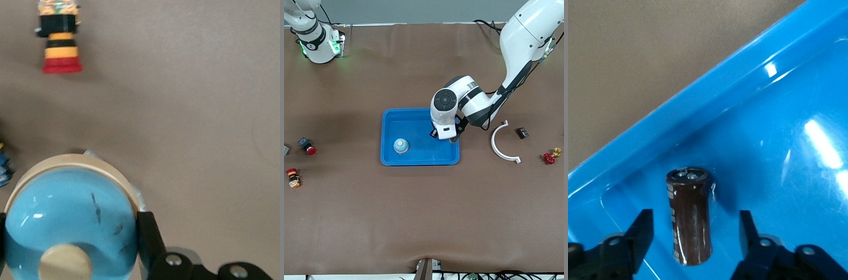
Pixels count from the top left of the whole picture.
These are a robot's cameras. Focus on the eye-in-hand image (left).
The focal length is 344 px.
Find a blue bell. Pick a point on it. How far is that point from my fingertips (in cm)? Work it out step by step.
Where the fingertips would meet: at (70, 227), depth ≈ 16.4 cm
Blue bell: at (69, 243), depth ≈ 12.5 cm
Ahead = object depth - fingertip depth = 12.5 - 16.4 = -3.9 cm
Right of the fingertips ≈ 0.2 cm
Down from the fingertips ≈ -0.8 cm
Total distance = √(ahead² + right² + down²) = √((-3.9)² + 0.2² + (-0.8)²) = 4.0 cm
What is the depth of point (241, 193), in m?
0.354
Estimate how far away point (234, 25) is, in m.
0.323
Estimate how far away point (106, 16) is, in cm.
33.0
